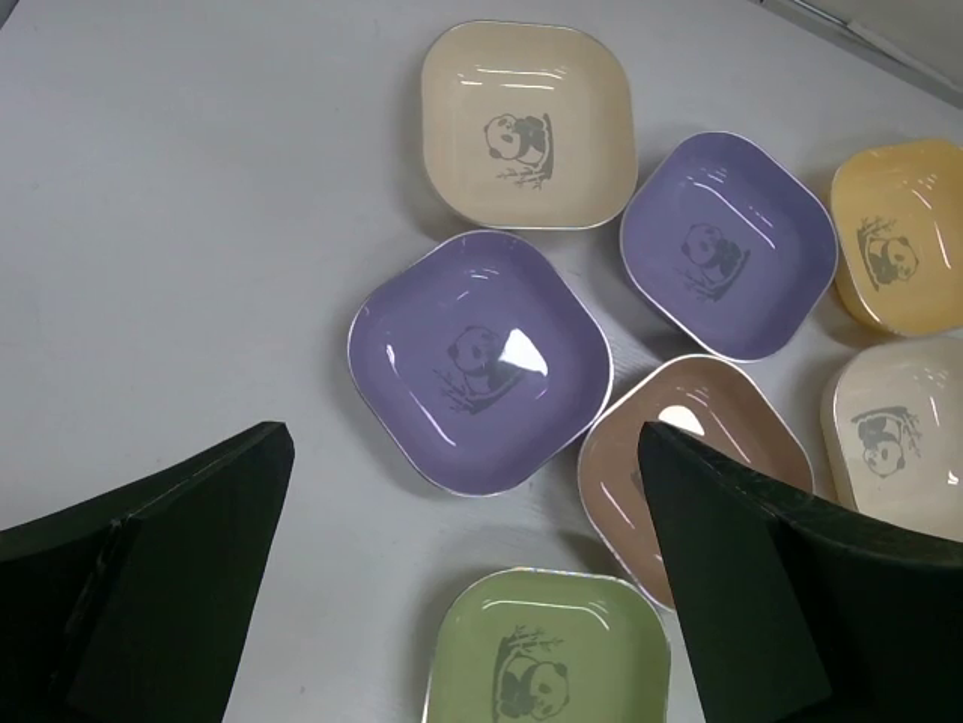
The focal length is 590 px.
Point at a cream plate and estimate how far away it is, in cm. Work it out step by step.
Location: (527, 104)
Endpoints: (423, 125), (632, 125)
Span in pixels = 632 - 423 = 209 px
True span ≈ 14.2 cm
Distance from the camera = focal length × true span / span in pixels = 590 × 14.2 / 209 = 40.1 cm
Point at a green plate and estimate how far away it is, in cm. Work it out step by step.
Location: (536, 643)
Endpoints: (438, 646), (667, 646)
Span in pixels = 667 - 438 = 229 px
True span ≈ 13.8 cm
Distance from the camera = focal length × true span / span in pixels = 590 × 13.8 / 229 = 35.6 cm
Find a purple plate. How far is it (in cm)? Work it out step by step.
Location: (479, 360)
Endpoints: (408, 269), (553, 456)
Span in pixels = √((553 - 408)² + (456 - 269)²) = 237 px
True span ≈ 14.3 cm
Distance from the camera = focal length × true span / span in pixels = 590 × 14.3 / 237 = 35.6 cm
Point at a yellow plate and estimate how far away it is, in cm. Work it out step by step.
Location: (897, 210)
Endpoints: (896, 145), (896, 333)
Span in pixels = 333 - 145 = 188 px
True span ≈ 13.9 cm
Distance from the camera = focal length × true span / span in pixels = 590 × 13.9 / 188 = 43.6 cm
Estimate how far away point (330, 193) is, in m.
0.385
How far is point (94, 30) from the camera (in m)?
0.375
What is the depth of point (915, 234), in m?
0.460
